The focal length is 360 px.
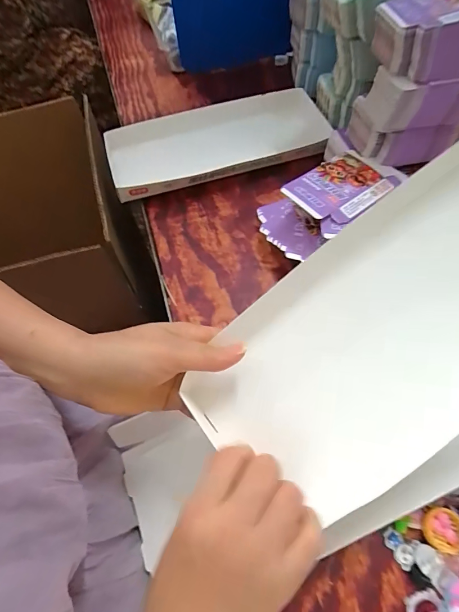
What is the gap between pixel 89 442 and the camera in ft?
1.12

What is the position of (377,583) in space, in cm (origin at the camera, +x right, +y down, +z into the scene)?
(12.6, 23.6, 30.4)

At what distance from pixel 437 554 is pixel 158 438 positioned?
264mm

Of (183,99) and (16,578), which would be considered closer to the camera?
(16,578)

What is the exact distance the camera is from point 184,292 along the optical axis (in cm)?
45.8

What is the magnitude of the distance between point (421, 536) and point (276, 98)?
0.62 metres

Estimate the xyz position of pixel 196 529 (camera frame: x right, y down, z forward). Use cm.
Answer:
(-2.0, 13.1, 21.3)

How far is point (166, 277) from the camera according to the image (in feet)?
1.54

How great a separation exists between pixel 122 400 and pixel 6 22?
88.5 centimetres

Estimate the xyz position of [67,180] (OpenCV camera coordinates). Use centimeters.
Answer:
(-34.1, -26.5, 76.6)

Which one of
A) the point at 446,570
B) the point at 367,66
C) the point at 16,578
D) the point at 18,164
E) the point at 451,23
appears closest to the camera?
the point at 16,578

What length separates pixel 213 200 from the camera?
0.53 m

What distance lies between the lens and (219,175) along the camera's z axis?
1.738 ft

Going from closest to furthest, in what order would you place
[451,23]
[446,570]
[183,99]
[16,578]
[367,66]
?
[16,578] → [446,570] → [451,23] → [367,66] → [183,99]

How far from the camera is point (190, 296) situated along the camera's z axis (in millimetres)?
453

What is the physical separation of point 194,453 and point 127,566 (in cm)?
10.4

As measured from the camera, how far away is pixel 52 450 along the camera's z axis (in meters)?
0.25

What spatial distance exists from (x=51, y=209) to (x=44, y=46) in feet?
1.15

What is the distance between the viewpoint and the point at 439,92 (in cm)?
38.3

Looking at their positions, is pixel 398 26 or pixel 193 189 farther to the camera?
pixel 193 189

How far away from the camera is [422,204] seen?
0.29 metres

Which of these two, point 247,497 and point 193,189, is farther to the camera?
point 193,189

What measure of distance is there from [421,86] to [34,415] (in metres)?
0.47
